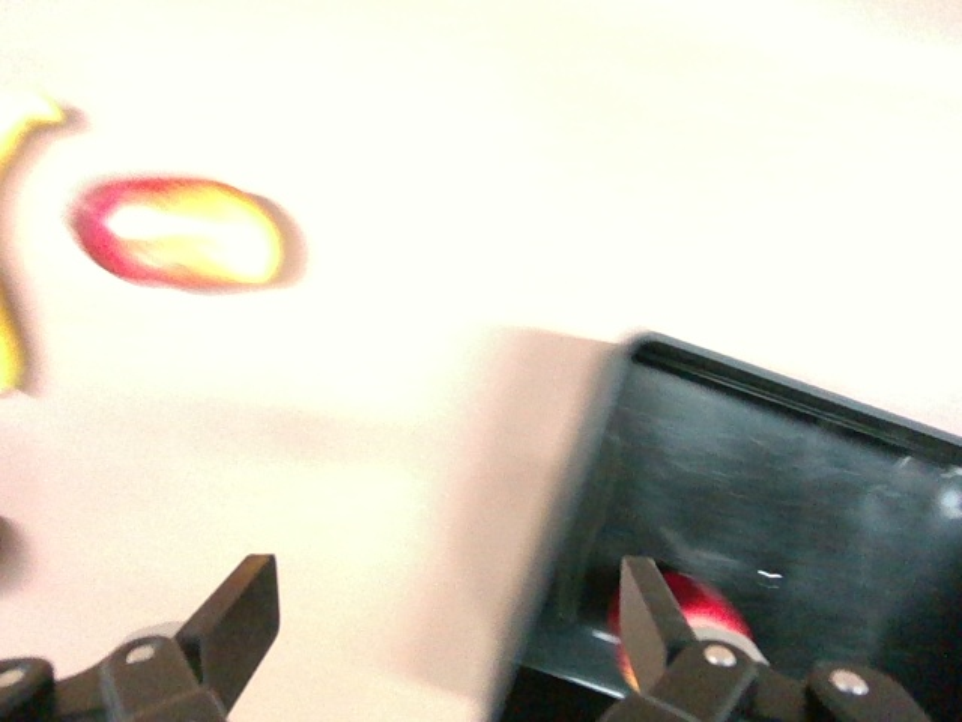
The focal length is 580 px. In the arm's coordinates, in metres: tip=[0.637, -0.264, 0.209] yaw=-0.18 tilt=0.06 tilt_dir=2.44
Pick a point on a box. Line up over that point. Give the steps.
Box: at (782, 467)
Spot straight below the gripper: (488, 445)
Offset right in the image ≈ 0.184 m
Offset up in the image ≈ -0.015 m
Image right, in the arm's axes = (cos(yaw), sin(yaw)) = (cos(-0.18), sin(-0.18)) = (0.984, -0.179)
Image up, in the arm's axes = (-sin(yaw), cos(yaw)) = (0.179, 0.984)
Move = offset right × image right + offset up × image up = 0.184 × (0.984, -0.179) + (-0.015) × (0.179, 0.984) = (0.178, -0.048) m
New position = tip + move = (0.637, -0.264) + (0.178, -0.048) = (0.815, -0.312) m
Length of the move = √(0.178² + (-0.048)²) = 0.184 m
Lined up before the move (within 0.02 m)? 0.184 ≥ 0.02, so no
